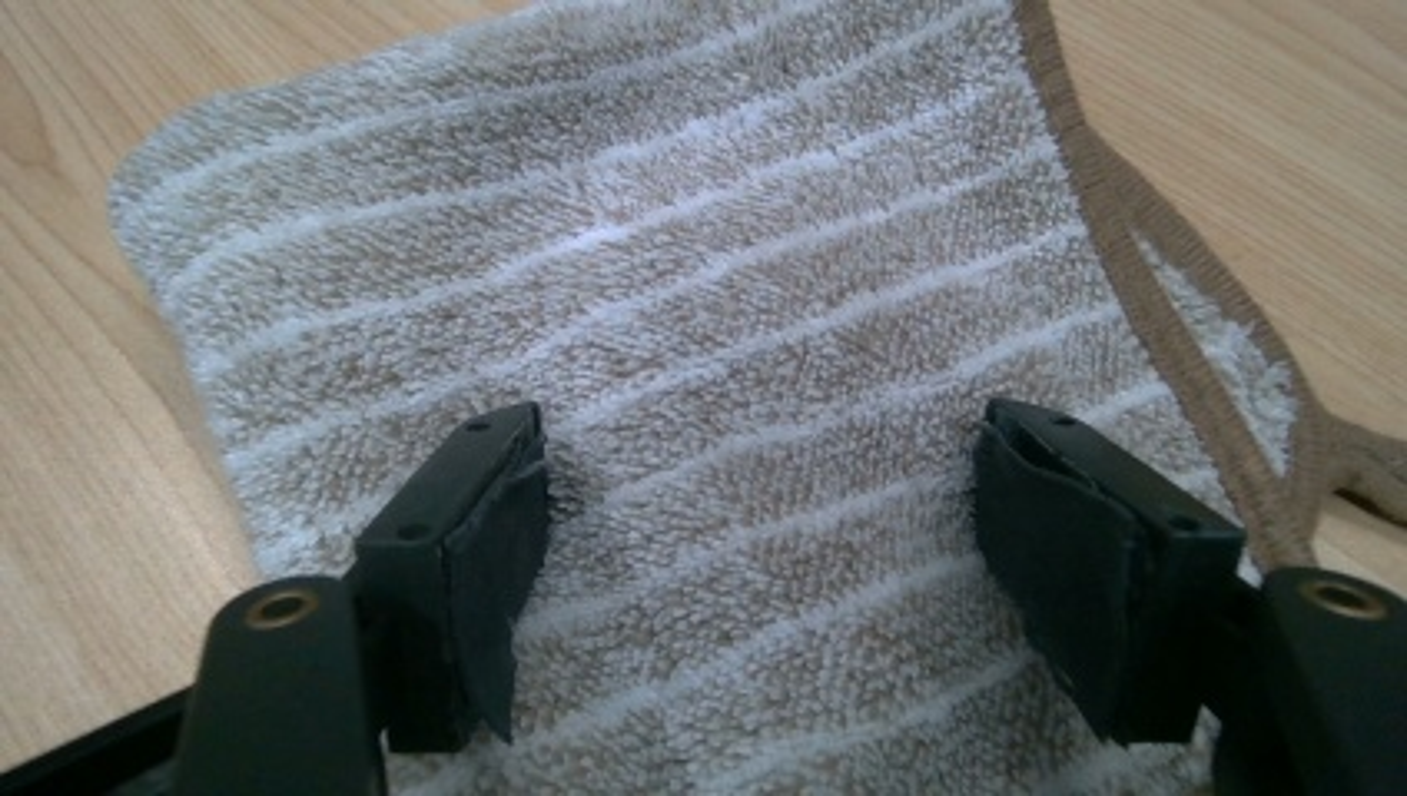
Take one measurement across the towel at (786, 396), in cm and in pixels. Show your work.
Real size ≈ 18.2 cm
Edge pixels: (204, 396), (1309, 396)
Apparent size = 1309 - 204 = 1105 px
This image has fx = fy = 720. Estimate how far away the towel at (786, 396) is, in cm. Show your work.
Distance from the camera = focal length * real size / apparent size = 720 * 18.2 / 1105 = 11.9 cm
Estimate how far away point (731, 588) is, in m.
0.096
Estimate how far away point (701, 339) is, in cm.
11.6
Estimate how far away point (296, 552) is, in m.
0.091
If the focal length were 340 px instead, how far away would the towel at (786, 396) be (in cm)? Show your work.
Distance from the camera = focal length * real size / apparent size = 340 * 18.2 / 1105 = 5.6 cm
